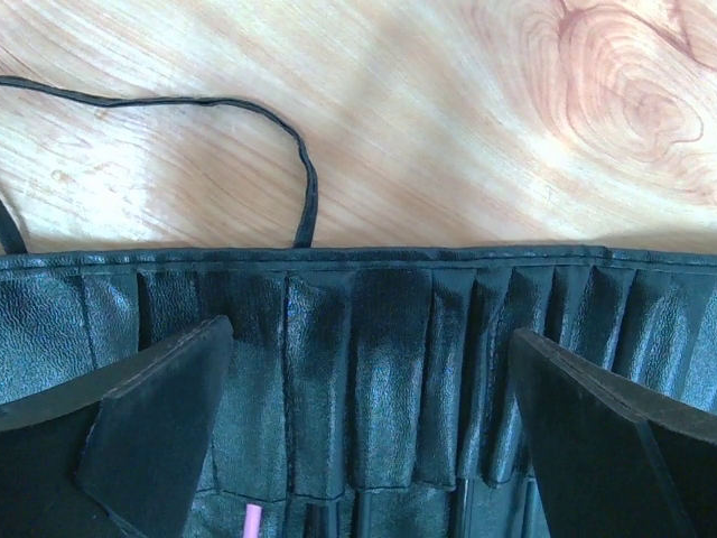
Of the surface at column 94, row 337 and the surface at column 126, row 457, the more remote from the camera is the surface at column 94, row 337.
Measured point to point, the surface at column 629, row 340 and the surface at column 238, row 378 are 13.6 cm apart.
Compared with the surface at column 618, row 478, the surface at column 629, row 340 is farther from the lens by 8.8 cm.
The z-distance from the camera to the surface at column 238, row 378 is 15.4 cm.
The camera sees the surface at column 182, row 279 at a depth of 14.4 cm.
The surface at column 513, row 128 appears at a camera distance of 14.6 cm.
